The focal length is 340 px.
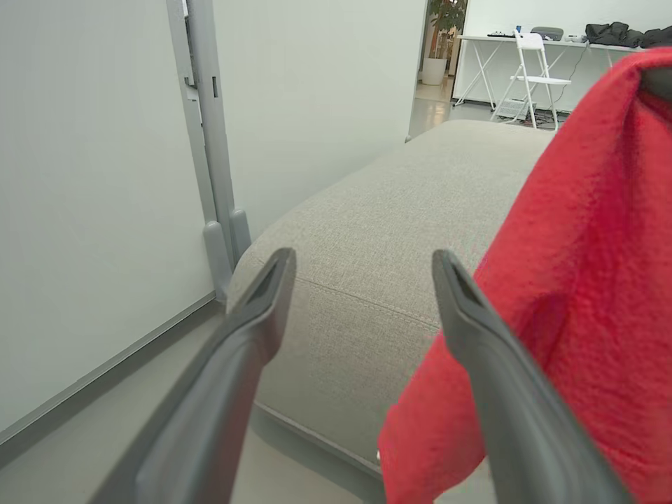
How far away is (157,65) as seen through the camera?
0.502m

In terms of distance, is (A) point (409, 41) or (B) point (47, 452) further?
(A) point (409, 41)

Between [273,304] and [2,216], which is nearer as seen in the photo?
[273,304]

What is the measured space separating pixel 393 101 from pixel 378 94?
0.434 feet

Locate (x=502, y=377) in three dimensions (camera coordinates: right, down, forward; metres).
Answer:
(0.035, 0.026, 0.070)

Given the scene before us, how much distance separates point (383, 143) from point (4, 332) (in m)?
1.091

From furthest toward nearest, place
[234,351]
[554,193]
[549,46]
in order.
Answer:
[549,46], [554,193], [234,351]

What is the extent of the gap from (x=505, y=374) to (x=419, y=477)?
0.367 feet

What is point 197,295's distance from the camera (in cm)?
70.7

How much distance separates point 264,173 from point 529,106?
10.187 feet

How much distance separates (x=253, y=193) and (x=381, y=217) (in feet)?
1.309

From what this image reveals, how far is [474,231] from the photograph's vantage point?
1.352ft

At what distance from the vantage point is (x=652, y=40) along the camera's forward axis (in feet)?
7.227

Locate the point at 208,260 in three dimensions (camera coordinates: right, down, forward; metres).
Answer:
(-0.253, 0.016, 0.704)

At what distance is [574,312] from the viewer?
0.450 ft

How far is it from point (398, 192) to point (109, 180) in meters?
0.418

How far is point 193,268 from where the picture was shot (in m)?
0.680

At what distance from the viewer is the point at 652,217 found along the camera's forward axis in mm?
124

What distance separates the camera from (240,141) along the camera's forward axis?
677 mm

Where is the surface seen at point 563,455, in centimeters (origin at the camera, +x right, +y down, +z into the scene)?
(3.8, 3.4, 5.5)

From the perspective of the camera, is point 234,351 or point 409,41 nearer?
point 234,351

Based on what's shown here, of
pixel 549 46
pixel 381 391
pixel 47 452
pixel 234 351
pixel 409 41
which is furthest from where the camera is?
pixel 549 46

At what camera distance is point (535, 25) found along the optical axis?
2878 millimetres
